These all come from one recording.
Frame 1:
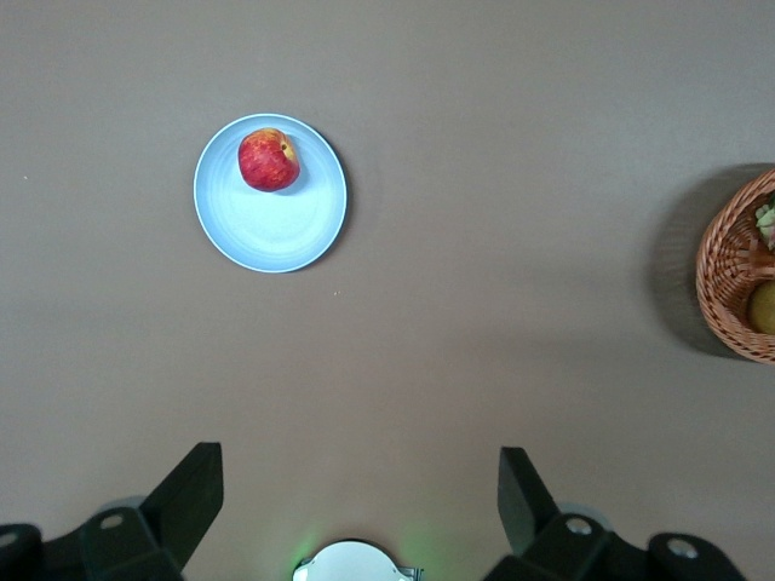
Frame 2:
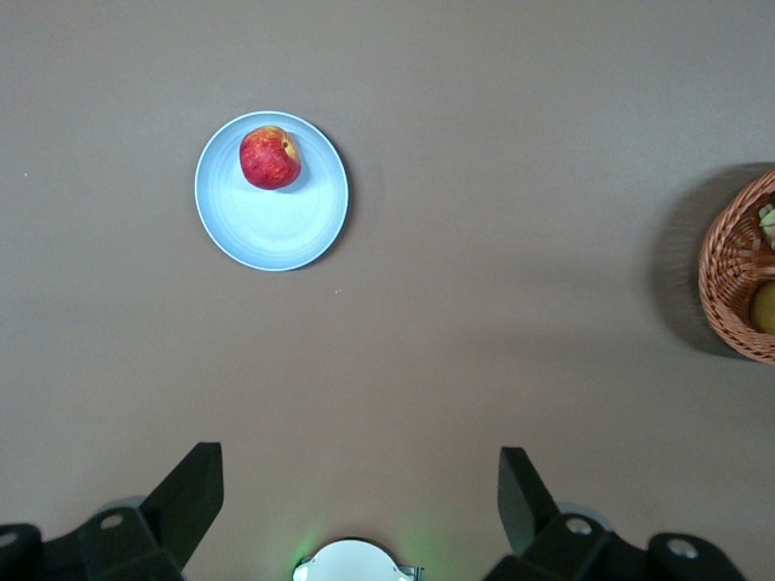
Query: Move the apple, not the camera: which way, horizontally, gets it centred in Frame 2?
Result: right
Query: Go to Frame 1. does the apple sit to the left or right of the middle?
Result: left
